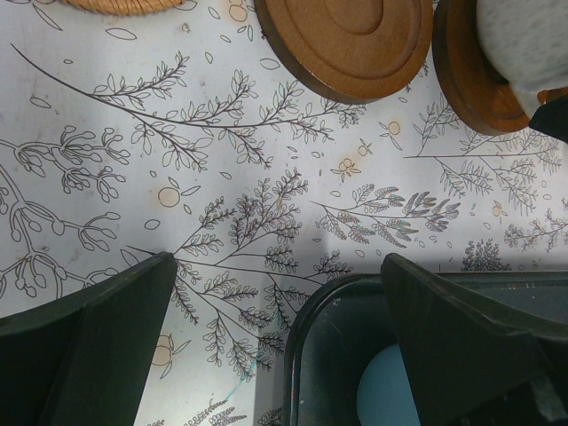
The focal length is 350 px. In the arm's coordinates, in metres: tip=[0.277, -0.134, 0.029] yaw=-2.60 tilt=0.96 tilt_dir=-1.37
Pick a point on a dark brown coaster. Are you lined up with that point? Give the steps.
Dark brown coaster: at (466, 75)
Going straight down, the gripper lands at: (259, 256)
Offset right in the image: about 0.134 m
Offset up in the image: about 0.108 m
Image right, in the arm's axes = (cos(yaw), sin(yaw)) = (cos(-2.60), sin(-2.60)) = (-0.857, -0.516)
Image up, in the arm's axes = (-sin(yaw), cos(yaw)) = (0.516, -0.857)
Move = offset right * image right + offset up * image up = 0.134 * (-0.857, -0.516) + 0.108 * (0.516, -0.857) = (-0.059, -0.162) m
Goal = tip + move = (0.277, -0.134) + (-0.059, -0.162) = (0.218, -0.296) m
Distance to move = sqrt((-0.059)^2 + (-0.162)^2) = 0.172 m
Lined up (within 0.02 m)? 0.172 >= 0.02, so no
